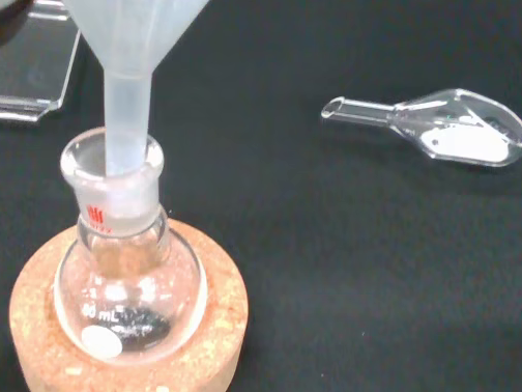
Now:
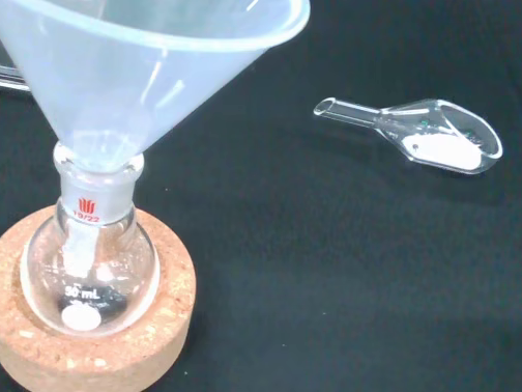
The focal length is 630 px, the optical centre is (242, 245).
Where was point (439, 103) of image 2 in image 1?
[458, 92]
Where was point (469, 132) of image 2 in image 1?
[493, 121]
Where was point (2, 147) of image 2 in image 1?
[14, 178]
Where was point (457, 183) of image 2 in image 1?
[484, 177]
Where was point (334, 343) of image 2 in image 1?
[387, 352]
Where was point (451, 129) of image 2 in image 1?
[474, 119]
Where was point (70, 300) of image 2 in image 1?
[113, 326]
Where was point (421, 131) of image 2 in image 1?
[440, 124]
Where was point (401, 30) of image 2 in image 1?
[403, 25]
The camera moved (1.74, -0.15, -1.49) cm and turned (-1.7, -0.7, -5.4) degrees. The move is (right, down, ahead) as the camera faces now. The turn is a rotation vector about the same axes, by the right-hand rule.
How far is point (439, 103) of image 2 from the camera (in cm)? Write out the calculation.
Match in image 1: (458, 92)
Lens distortion: small
Without the rotation = (458, 92) rotated by (1.7, 0.7, 5.4) degrees = (483, 93)
Disparity in x = 483 − 439 = 44 px
Pixels from centre = 483 − 242 = 241 px
Depth = (focal length × move right − pixels from centre × move ahead) / disparity = (630 × 1.74 − 241 × (-1.49)) / 44 = (1096.2 − (-359.09)) / 44 = 1455.29 / 44 = 33.1 cm
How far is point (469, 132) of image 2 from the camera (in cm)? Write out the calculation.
Match in image 1: (493, 121)
Lens distortion: small
Without the rotation = (493, 121) rotated by (1.7, 0.7, 5.4) degrees = (515, 126)
Disparity in x = 515 − 469 = 46 px
Pixels from centre = 515 − 242 = 273 px
Depth = (focal length × move right − pixels from centre × move ahead) / disparity = (630 × 1.74 − 273 × (-1.49)) / 46 = (1096.2 − (-406.77)) / 46 = 1502.97 / 46 = 32.7 cm
